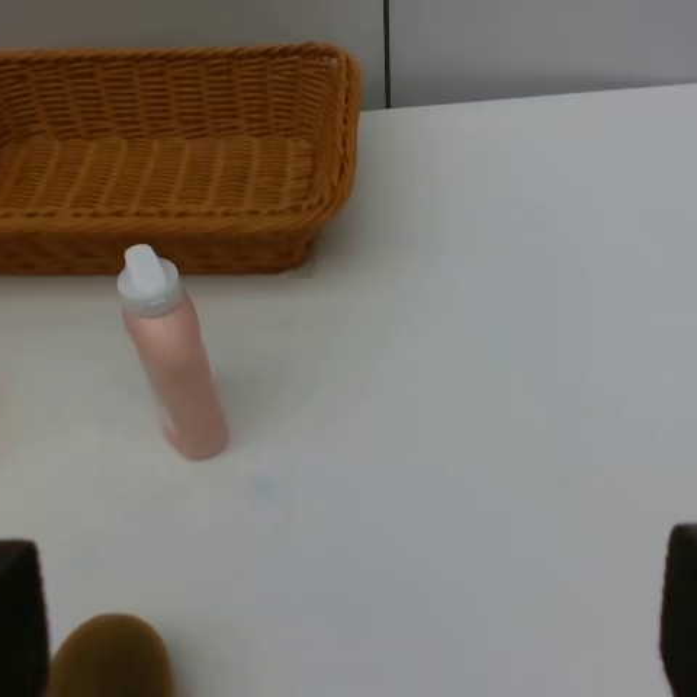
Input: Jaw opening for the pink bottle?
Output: 1.2 in
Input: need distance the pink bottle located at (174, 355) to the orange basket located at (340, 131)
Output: 8.8 in
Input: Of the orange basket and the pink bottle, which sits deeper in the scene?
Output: the orange basket
